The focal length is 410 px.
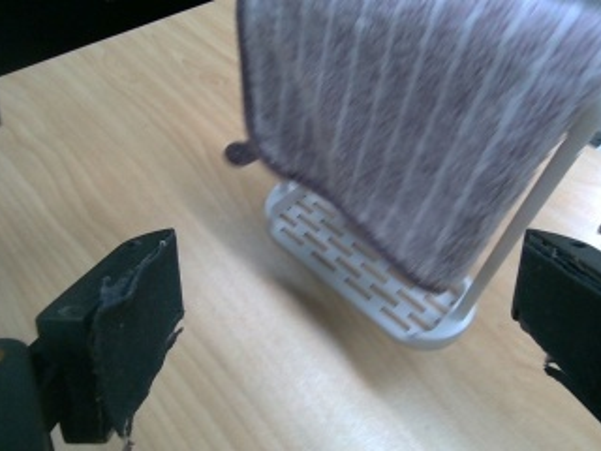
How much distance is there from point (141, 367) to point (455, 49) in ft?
0.443

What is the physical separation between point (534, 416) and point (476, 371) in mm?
38

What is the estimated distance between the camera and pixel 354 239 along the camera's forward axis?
0.305m

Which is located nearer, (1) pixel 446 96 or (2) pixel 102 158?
(1) pixel 446 96

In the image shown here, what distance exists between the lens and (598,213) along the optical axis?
32.2cm

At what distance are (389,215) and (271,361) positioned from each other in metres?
0.127

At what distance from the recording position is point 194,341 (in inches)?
10.33

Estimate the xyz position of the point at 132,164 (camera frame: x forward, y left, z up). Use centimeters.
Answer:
(36.3, 14.8, 5.4)

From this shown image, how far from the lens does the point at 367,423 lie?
0.756ft

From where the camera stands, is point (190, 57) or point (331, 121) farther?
point (190, 57)

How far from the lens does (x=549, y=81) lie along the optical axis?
124 millimetres

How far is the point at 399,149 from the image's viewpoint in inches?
6.63

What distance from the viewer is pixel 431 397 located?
23.8 centimetres

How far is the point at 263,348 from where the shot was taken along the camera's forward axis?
0.258 metres

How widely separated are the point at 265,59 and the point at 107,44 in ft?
1.266

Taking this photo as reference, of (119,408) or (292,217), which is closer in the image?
(119,408)

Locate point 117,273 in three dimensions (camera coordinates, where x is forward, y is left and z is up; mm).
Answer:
(73, 32, -8)
